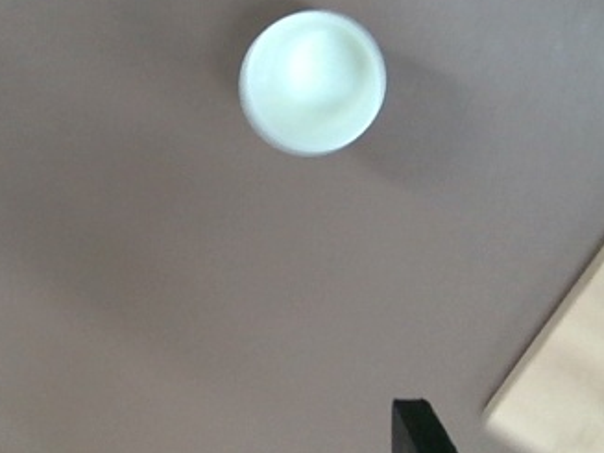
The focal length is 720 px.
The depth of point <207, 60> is 0.47 metres.
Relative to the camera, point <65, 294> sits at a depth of 0.53 metres.
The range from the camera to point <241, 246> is 0.50 metres.
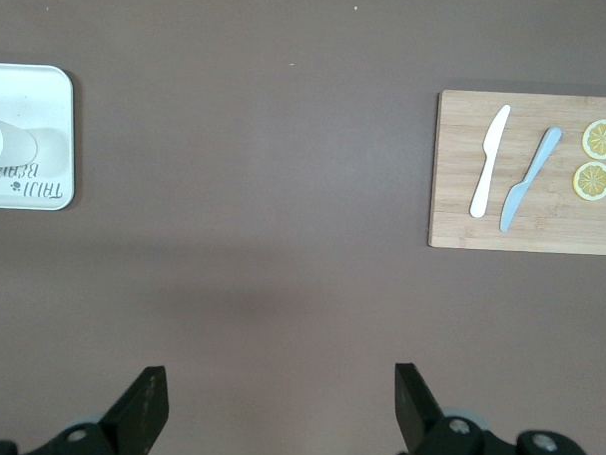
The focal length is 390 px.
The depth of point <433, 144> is 0.60 metres.
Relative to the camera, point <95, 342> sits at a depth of 0.64 metres.
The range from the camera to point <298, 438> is 0.64 metres.
